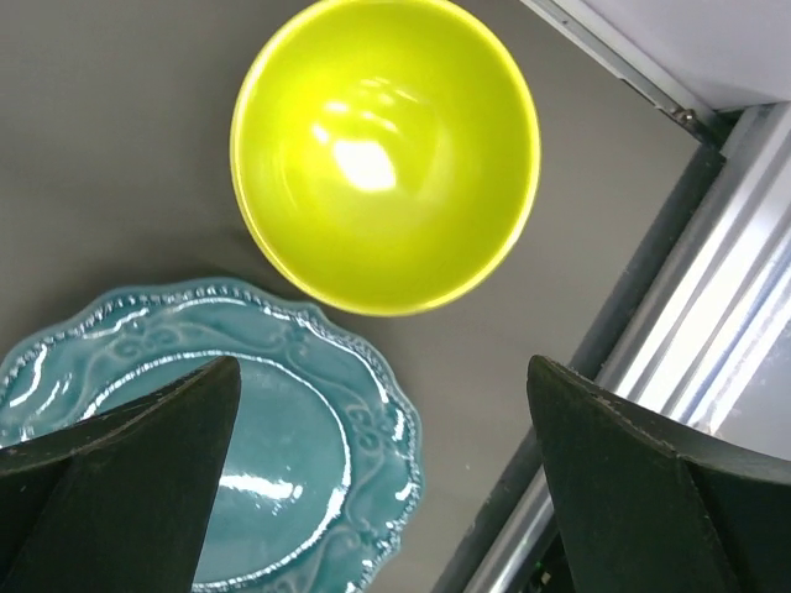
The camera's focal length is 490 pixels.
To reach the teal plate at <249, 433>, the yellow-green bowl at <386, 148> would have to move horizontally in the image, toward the left.
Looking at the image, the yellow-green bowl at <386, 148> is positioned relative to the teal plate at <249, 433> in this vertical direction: up.
